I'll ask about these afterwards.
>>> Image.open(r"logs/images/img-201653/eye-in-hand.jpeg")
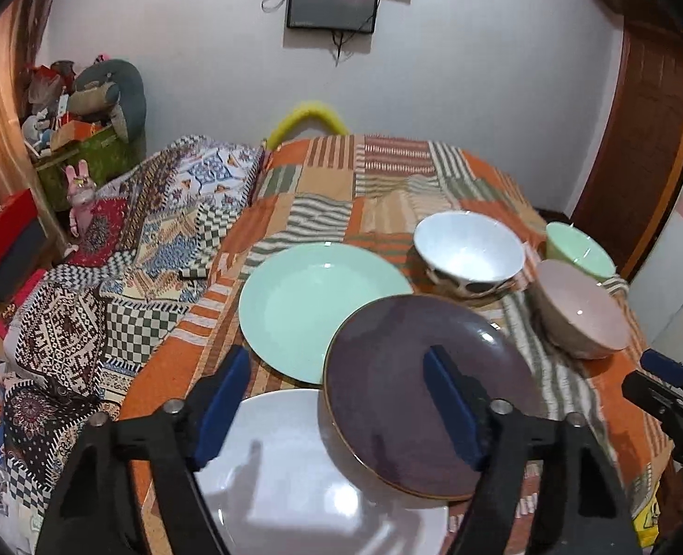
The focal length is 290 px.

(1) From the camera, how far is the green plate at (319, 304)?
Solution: Approximately 30.8 centimetres.
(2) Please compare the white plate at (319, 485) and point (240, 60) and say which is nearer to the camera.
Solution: The white plate at (319, 485) is in front.
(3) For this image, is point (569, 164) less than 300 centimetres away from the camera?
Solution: Yes
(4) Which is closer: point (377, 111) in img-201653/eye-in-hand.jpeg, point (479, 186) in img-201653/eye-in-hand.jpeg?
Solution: Closer: point (479, 186) in img-201653/eye-in-hand.jpeg
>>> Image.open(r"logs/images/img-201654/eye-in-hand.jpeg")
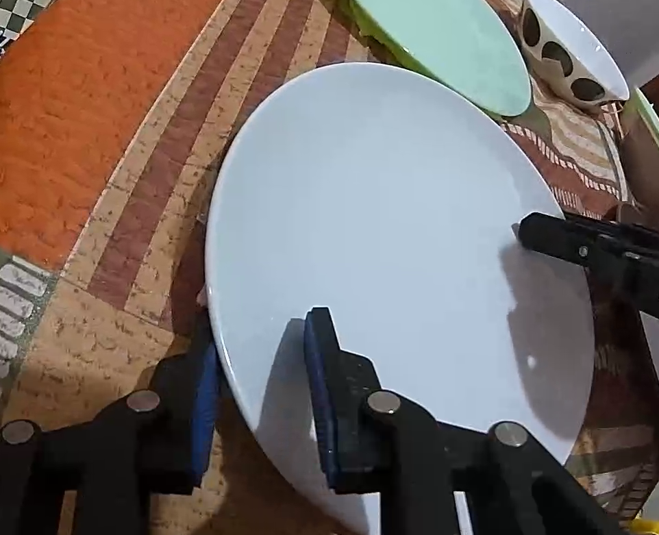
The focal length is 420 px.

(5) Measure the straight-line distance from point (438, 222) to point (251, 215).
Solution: They're about 8.6 centimetres apart.
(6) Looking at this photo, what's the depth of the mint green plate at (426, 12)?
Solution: That's 25.5 centimetres.
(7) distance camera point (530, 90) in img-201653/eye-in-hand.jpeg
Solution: That's 118.5 centimetres.
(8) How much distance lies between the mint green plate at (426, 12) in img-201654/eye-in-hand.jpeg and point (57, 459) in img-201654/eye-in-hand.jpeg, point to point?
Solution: 31.6 centimetres or so.
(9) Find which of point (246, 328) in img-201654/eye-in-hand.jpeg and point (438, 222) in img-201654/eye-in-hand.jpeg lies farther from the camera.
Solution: Point (438, 222) in img-201654/eye-in-hand.jpeg is further away.
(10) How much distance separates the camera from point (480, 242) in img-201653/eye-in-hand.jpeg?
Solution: Somewhere near 36.6 centimetres.
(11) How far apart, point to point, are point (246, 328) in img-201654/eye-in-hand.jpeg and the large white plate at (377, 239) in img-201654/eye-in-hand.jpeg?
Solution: Estimated: 6.5 centimetres.
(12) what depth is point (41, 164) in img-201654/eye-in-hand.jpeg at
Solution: That's 10.7 centimetres.
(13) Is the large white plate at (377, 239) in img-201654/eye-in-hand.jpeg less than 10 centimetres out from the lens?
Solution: No
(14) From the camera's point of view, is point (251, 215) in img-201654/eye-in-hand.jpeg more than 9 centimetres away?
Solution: Yes
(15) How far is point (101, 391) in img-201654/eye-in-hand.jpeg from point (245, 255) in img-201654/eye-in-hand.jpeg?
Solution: Roughly 5.6 centimetres in a straight line.
